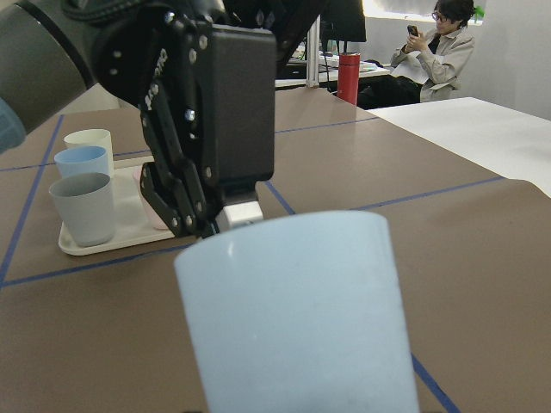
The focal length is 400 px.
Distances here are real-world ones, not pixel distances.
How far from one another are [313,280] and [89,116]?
1.16 metres

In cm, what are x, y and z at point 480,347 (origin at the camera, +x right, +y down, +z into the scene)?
(19.8, 13.8, 38.5)

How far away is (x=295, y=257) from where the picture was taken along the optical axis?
0.12 m

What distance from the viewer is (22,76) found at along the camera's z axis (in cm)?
21.7

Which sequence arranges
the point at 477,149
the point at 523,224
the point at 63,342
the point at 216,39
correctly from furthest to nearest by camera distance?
the point at 477,149 > the point at 523,224 > the point at 63,342 > the point at 216,39

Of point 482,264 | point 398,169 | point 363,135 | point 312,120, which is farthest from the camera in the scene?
point 312,120

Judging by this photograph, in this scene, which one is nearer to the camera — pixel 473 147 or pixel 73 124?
pixel 73 124

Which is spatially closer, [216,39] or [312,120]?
[216,39]

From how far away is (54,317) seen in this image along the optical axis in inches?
17.06

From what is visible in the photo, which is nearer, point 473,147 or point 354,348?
point 354,348

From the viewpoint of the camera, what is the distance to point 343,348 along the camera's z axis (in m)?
0.12

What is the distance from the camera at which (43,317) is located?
43.3 cm

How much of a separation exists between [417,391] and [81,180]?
19.13 inches

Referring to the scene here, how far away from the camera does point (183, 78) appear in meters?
0.18

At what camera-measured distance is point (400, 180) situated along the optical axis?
71.3 cm

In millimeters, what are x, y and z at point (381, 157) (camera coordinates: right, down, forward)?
(214, -98, 808)

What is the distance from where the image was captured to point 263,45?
0.514 feet

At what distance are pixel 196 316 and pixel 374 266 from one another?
0.203 ft

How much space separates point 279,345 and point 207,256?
3.6cm

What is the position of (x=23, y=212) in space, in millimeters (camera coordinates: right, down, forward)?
(-410, 11, 644)

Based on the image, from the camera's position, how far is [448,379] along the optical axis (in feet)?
1.16

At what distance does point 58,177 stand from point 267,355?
767 mm

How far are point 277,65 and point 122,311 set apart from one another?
334 mm
